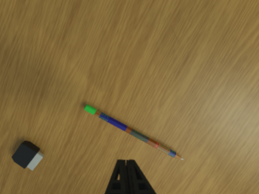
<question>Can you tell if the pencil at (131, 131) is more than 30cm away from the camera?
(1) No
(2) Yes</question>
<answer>(1) No</answer>
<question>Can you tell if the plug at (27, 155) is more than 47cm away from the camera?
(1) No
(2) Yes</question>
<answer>(1) No</answer>
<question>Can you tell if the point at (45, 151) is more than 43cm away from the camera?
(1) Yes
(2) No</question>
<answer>(2) No</answer>
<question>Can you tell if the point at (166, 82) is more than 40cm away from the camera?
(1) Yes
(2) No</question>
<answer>(2) No</answer>
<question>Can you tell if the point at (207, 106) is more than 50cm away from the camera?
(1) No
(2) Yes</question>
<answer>(1) No</answer>
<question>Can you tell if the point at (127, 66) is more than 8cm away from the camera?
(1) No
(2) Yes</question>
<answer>(2) Yes</answer>
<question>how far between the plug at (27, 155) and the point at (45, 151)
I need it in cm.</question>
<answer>2cm</answer>
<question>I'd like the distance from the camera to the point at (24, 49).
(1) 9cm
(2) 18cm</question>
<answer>(2) 18cm</answer>
